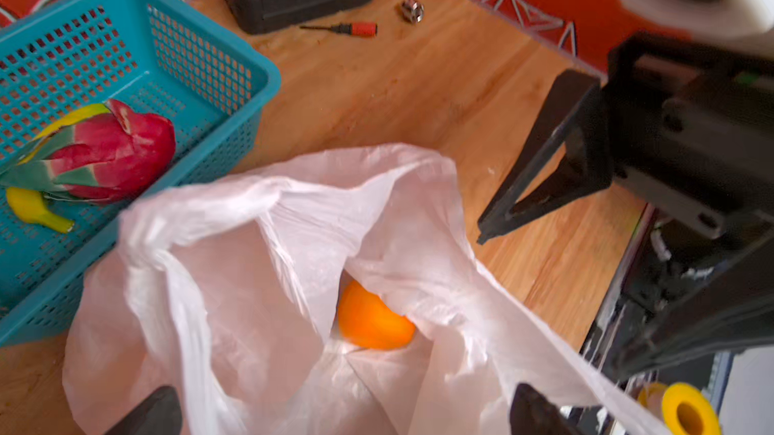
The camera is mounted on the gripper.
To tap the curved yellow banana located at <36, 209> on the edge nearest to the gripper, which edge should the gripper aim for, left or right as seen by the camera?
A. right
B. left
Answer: A. right
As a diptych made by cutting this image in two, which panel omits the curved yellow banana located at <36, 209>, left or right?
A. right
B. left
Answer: A. right
